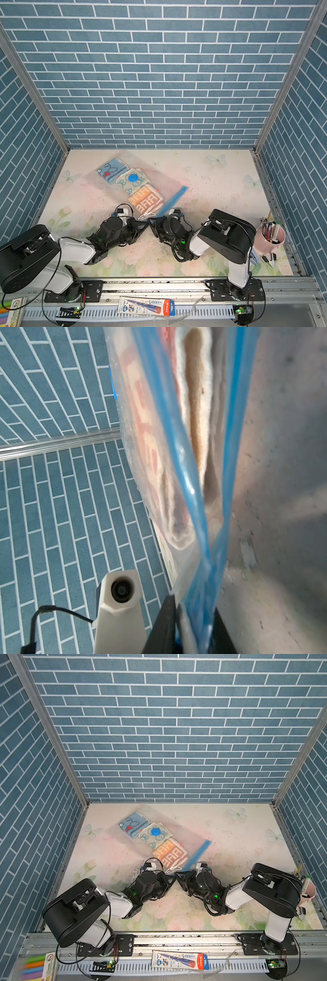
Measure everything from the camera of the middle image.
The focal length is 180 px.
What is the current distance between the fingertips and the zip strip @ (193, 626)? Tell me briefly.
Measured from the fingertips, the zip strip @ (193, 626) is 0.020 m away.

